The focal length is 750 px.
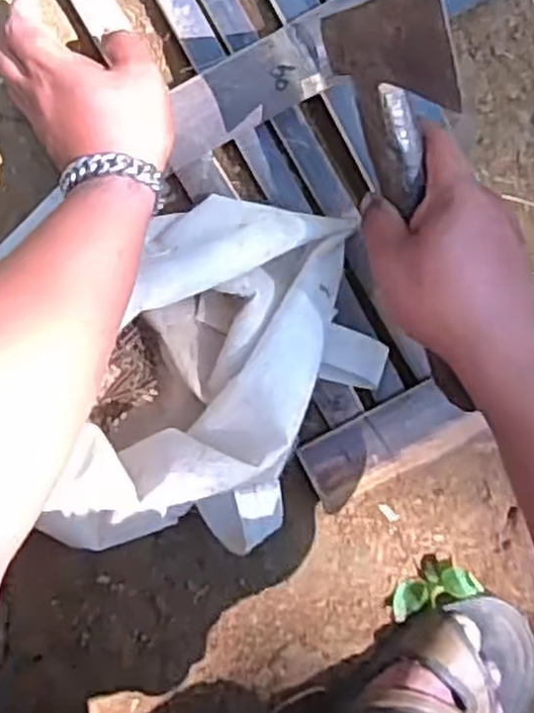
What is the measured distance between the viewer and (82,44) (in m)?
0.472

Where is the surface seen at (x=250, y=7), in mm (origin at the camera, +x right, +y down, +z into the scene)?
(-10, -245, 494)

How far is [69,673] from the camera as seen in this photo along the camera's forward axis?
0.588 metres

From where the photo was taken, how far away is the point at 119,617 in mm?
595

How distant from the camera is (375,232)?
444 millimetres

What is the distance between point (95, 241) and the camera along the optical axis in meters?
0.353

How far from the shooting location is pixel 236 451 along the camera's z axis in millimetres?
477

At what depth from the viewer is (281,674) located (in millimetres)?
630

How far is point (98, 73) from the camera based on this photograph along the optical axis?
0.388 metres

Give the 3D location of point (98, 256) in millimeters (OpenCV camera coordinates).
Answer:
(-82, -48, 351)

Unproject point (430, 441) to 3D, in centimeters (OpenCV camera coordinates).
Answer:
(10.9, 5.1, 59.3)

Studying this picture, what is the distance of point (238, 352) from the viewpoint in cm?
49.5
